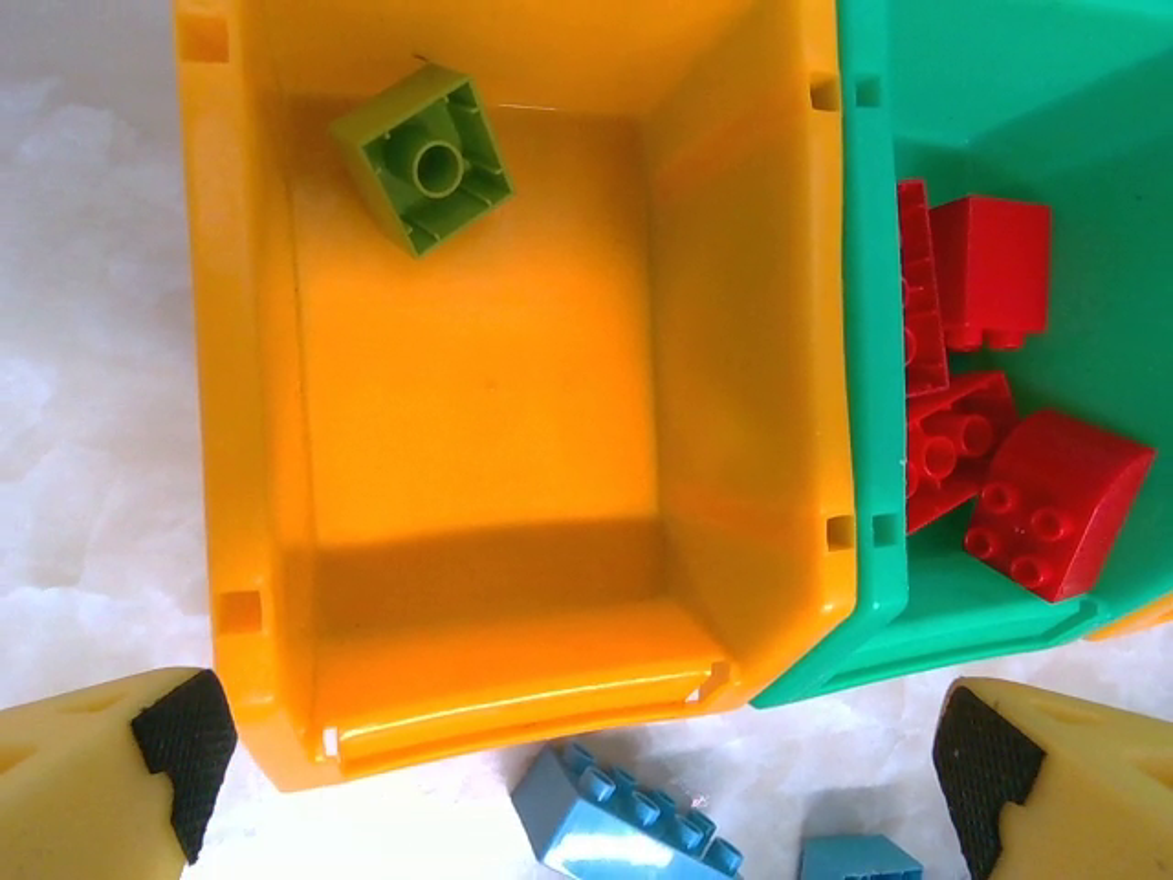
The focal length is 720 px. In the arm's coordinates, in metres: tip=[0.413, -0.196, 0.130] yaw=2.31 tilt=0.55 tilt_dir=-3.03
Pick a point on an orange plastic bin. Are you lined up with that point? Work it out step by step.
Orange plastic bin: pixel (526, 468)
Going straight down, the gripper lands at: (441, 561)
Error right in the image ≈ 0.024 m
Error up in the image ≈ 0.025 m
Image right, in the arm's axes = (cos(yaw), sin(yaw)) = (cos(2.31), sin(2.31)) = (-0.674, 0.739)
Image up, in the arm's axes = (-sin(yaw), cos(yaw)) = (-0.739, -0.674)
Move = error right × image right + error up × image up = 0.024 × (-0.674, 0.739) + 0.025 × (-0.739, -0.674) = (-0.035, 0.001) m
New position = tip + move = (0.413, -0.196) + (-0.035, 0.001) = (0.378, -0.195) m
Distance to move = √((-0.035)² + 0.001²) = 0.035 m
Lined up (within 0.02 m)? 0.035 ≥ 0.02, so no
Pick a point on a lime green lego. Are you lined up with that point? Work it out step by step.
Lime green lego: pixel (416, 145)
Going straight down, the gripper lands at: (441, 561)
Error right in the image ≈ -0.010 m
Error up in the image ≈ 0.101 m
Image right, in the arm's axes = (cos(yaw), sin(yaw)) = (cos(2.31), sin(2.31)) = (-0.674, 0.739)
Image up, in the arm's axes = (-sin(yaw), cos(yaw)) = (-0.739, -0.674)
Move = error right × image right + error up × image up = -0.010 × (-0.674, 0.739) + 0.101 × (-0.739, -0.674) = (-0.068, -0.075) m
New position = tip + move = (0.413, -0.196) + (-0.068, -0.075) = (0.345, -0.271) m
Distance to move = √((-0.068)² + (-0.075)²) = 0.101 m
Lined up (within 0.02 m)? 0.101 ≥ 0.02, so no
